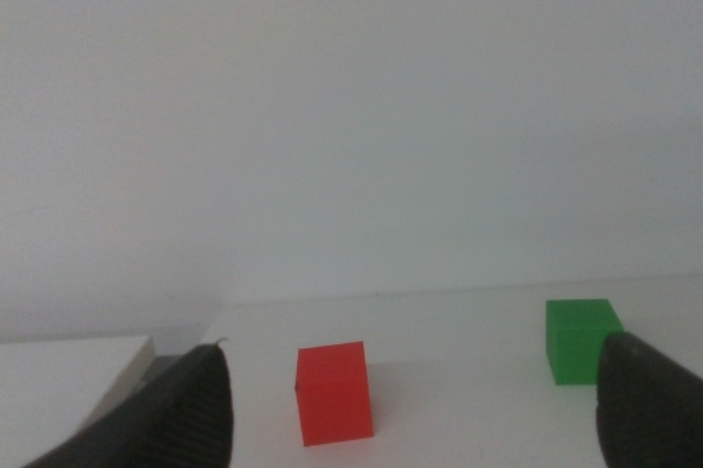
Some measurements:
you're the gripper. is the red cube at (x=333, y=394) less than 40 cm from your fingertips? yes
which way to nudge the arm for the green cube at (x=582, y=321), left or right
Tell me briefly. Relative to the end effector, the green cube at (x=582, y=321) falls on the right.
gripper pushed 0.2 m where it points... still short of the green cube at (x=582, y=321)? yes
